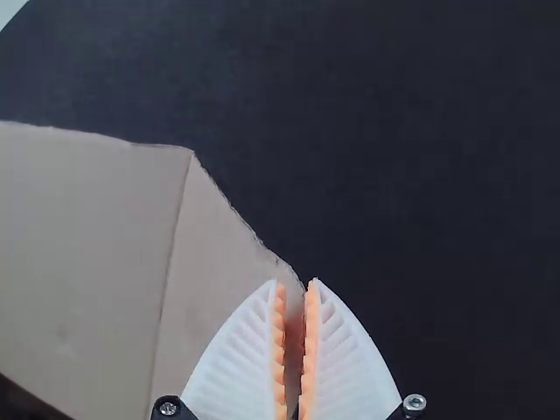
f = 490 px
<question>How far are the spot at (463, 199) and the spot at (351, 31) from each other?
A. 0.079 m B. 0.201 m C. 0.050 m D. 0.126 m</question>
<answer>B</answer>
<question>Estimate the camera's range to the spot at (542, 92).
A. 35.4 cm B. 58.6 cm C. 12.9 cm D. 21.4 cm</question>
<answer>A</answer>
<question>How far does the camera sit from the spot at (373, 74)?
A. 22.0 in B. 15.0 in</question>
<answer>B</answer>
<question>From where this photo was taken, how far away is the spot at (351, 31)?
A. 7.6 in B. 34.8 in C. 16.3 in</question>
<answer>C</answer>
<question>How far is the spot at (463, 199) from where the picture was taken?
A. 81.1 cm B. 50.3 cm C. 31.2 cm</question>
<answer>C</answer>
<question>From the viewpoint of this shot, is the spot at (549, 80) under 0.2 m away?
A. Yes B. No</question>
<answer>B</answer>
